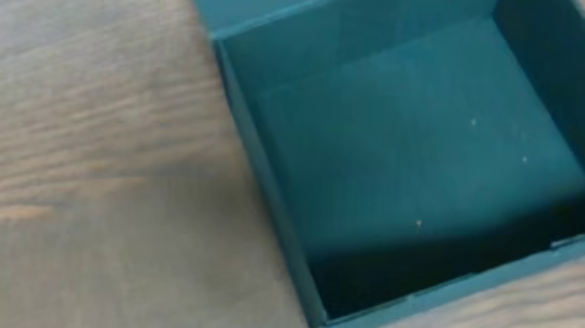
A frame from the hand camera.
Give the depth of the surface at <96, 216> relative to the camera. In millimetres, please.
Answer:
382mm.
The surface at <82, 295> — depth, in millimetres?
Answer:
360mm.
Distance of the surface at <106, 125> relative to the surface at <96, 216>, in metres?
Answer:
0.071m.
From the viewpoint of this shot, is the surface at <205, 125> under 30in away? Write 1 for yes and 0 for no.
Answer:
1
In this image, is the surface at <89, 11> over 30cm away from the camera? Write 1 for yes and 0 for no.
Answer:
1
